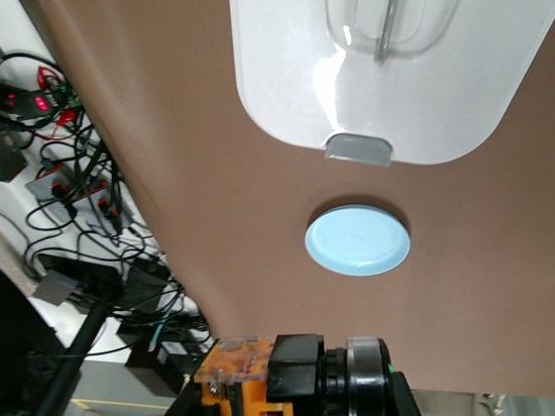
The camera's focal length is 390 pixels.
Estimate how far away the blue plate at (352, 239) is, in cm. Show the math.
Physical span ≈ 18.9 cm
Opposite edges: (305, 240), (410, 240)
Span in pixels = 410 - 305 = 105 px
Distance = focal length * physical span / span in pixels = 390 * 18.9 / 105 = 70.2 cm
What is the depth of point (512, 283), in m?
0.782
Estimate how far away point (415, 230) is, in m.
0.692
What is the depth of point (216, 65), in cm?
49.3
